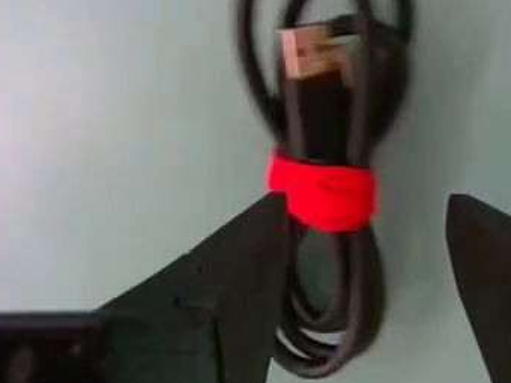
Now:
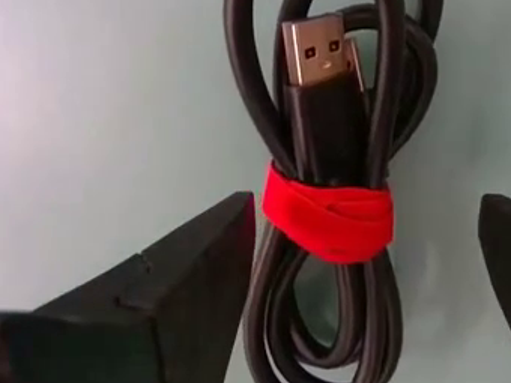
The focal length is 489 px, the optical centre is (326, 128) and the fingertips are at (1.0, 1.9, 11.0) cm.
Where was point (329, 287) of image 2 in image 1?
[323, 257]
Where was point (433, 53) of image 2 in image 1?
[406, 52]
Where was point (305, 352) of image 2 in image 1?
[304, 316]
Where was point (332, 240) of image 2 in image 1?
[323, 211]
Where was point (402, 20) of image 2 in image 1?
[376, 28]
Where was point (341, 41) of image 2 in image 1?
[329, 44]
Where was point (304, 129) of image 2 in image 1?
[297, 116]
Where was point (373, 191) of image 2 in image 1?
[357, 169]
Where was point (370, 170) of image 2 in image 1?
[352, 152]
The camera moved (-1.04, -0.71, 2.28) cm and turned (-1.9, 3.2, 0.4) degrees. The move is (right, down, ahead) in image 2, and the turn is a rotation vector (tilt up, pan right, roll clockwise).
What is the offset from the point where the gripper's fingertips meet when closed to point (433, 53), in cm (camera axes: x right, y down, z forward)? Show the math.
Match in image 1: (406, 52)
Lens distortion: small
Without the rotation = (406, 52) rotated by (1.9, -3.2, -0.4) degrees = (378, 35)
Parallax in x = 378 - 433 = -55 px
Pixels from centre = 378 - 326 = 52 px
Depth = (focal length × move right - pixels from centre × move ahead) / parallax = (489 × (-1.04) - 52 × 2.28) / (-55) = (-508.56 - 118.56) / (-55) = -627.12 / (-55) = 11.4 cm
Right of the camera = (x - centre x) × depth / focal length = (433 - 326) × 11.4 / 489 = 2.5 cm
Down from the camera = (y - centre y) × depth / focal length = (53 - 128) × 11.4 / 489 = -1.7 cm
From the fingertips = (right, down, depth) - fingertips = (2.5, -1.7, 11.4) - (1.0, 1.9, 11.0) = (1.5, -3.6, 0.4) cm
Would the fingertips close on that exact spot? no
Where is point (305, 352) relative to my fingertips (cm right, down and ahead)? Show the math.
Match in image 1: (304, 316)
Lens distortion: small
Without the rotation = (304, 316) rotated by (1.9, -3.2, -0.4) degrees = (278, 299)
Parallax in y = 299 - 352 = -53 px
Pixels from centre = 299 - 128 = 171 px
Depth = (focal length × move down - pixels from centre × move ahead) / parallax = (489 × (-0.71) - 171 × 2.28) / (-53) = (-347.19 - 389.88) / (-53) = -737.07 / (-53) = 13.9 cm
Right of the camera = (x - centre x) × depth / focal length = (305 - 326) × 13.9 / 489 = -0.6 cm
Down from the camera = (y - centre y) × depth / focal length = (352 - 128) × 13.9 / 489 = 6.4 cm
From the fingertips = (right, down, depth) - fingertips = (-0.6, 6.4, 13.9) - (1.0, 1.9, 11.0) = (-1.6, 4.5, 2.9) cm
Would the fingertips close on that exact spot? no
